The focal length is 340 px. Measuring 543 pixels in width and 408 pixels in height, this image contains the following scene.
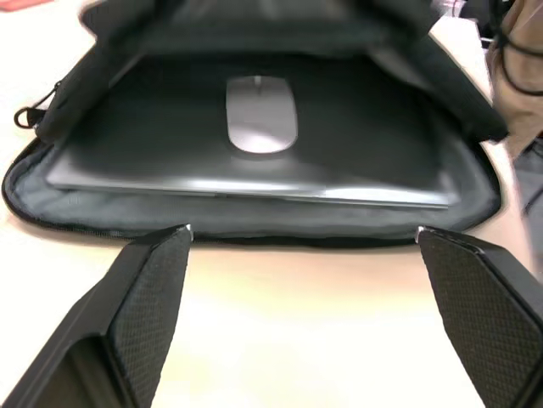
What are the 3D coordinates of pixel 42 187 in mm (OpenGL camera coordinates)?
(-155, 11, -224)

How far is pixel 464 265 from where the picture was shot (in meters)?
0.08

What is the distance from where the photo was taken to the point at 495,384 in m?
0.07

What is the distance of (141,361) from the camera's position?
6.4 cm

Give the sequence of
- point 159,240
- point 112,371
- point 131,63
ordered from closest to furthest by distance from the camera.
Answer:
point 112,371 < point 159,240 < point 131,63

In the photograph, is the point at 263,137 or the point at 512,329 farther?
the point at 263,137

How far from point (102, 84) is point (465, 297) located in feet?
0.74

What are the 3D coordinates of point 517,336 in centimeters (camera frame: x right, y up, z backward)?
(4.5, -2.4, -6.0)

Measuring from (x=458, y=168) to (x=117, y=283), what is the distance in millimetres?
228

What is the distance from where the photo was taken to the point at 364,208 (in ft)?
0.69

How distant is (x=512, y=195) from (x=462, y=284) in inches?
7.92

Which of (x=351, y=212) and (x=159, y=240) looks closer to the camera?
(x=159, y=240)

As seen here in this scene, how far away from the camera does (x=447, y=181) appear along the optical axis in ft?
0.73

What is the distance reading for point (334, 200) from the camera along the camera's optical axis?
210 millimetres

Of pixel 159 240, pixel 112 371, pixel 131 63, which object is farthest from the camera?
pixel 131 63

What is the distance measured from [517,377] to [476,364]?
0.01m

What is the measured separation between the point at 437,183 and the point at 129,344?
0.703 feet

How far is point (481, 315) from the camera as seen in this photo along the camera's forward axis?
0.07 metres

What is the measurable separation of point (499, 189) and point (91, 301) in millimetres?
243

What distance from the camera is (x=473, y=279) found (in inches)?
2.90

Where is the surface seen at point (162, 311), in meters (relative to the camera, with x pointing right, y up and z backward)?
(-0.025, -0.025, -0.076)

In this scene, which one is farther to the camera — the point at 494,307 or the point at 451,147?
the point at 451,147

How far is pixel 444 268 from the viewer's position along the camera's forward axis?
87 millimetres
